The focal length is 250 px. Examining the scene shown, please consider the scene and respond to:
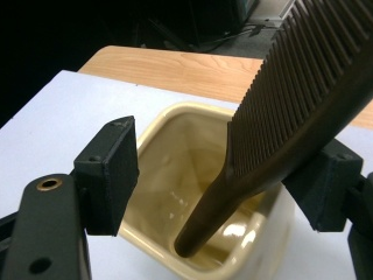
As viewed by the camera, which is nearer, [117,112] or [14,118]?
[117,112]

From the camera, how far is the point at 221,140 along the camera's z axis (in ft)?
0.53

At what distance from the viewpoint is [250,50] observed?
1.40m

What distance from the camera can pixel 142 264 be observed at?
0.696ft

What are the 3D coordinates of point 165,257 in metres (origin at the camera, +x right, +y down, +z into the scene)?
(-0.008, 0.047, 0.101)

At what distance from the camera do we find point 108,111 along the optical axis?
13.94 inches

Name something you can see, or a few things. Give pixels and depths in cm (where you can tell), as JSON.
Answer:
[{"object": "comb", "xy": [320, 88]}, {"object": "cup", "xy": [175, 114], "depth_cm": 15.3}]

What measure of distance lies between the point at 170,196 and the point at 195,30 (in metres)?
1.40

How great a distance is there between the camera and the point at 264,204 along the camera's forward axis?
8.9 cm

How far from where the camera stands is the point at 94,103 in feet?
1.24

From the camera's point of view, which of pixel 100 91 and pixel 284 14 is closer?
pixel 100 91

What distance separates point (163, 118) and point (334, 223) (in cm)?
10.1

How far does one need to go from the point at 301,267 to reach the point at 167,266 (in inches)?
4.86

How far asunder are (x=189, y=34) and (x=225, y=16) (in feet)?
0.73

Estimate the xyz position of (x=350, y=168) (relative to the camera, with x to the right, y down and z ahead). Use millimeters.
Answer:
(48, 8, 73)

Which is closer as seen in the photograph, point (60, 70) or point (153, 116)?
point (153, 116)

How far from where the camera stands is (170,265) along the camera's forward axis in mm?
99

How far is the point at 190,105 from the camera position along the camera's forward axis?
0.15 m
